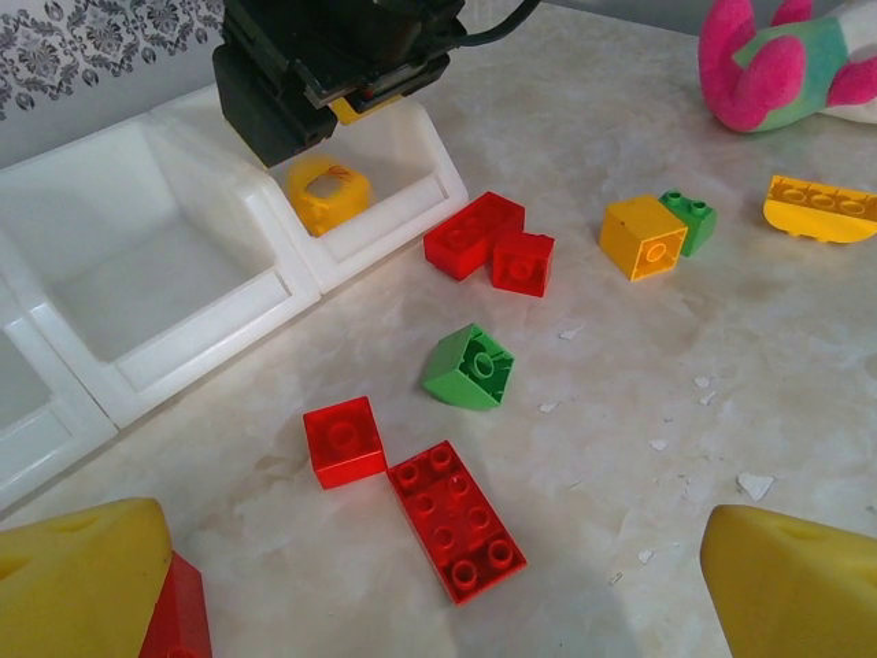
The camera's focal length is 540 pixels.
Picture a shutter sliding up over the image from the bottom. Which gets covered first: the green lego at x=470, y=366 or the small green brick at x=695, y=213?
=> the green lego
To line the small green brick at x=695, y=213 up horizontally with the green lego at x=470, y=366 in the image, which way should it slide, right or left?
=> left
Which sits closer to the frame's right border: the green lego at x=470, y=366 or the small green brick at x=695, y=213?
=> the small green brick
If this photo were turned upside down, which would then appear lower in it: the green lego at x=470, y=366 or the small green brick at x=695, y=213?
=> the small green brick
